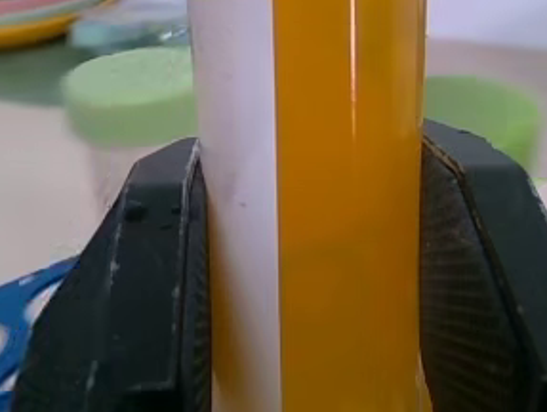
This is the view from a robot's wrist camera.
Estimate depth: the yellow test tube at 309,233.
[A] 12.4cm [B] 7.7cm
[B]
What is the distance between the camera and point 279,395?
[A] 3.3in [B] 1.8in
[A]
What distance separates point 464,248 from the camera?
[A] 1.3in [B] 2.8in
[B]
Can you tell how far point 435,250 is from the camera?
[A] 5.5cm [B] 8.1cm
[B]
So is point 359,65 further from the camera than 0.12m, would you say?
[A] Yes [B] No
[B]
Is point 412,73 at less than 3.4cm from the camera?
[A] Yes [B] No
[B]
